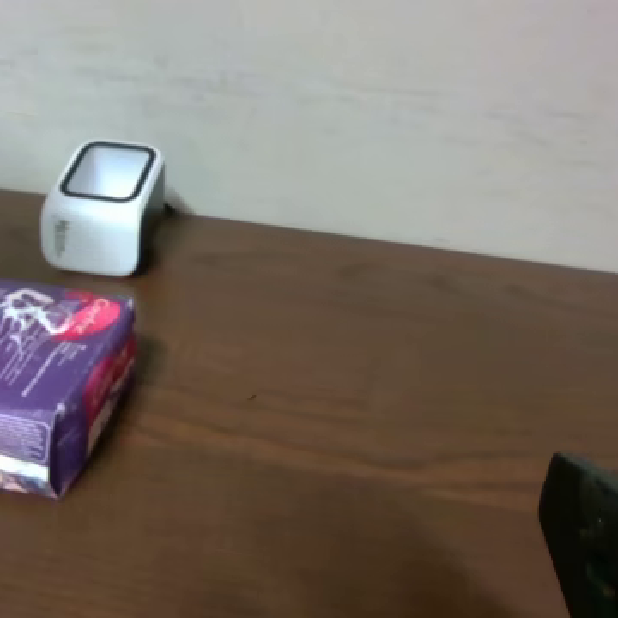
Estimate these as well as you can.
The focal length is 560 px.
For the white barcode scanner to come in line with the fixed gripper, does it have to move right? -> yes
Would the fingertips end up beyond the white barcode scanner if the gripper moved forward exactly 94 cm? -> yes
